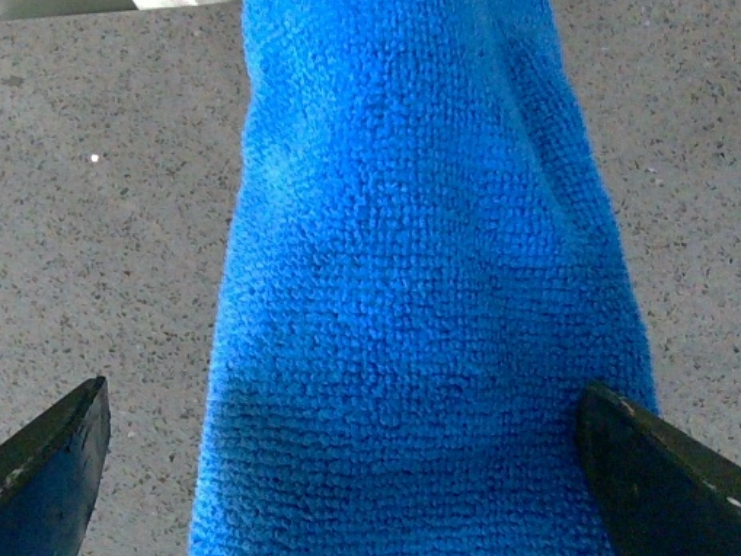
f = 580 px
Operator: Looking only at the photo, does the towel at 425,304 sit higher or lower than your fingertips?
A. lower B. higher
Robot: B. higher
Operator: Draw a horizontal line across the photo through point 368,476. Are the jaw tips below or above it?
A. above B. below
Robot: A. above
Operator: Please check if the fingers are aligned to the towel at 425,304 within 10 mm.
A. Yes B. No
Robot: B. No
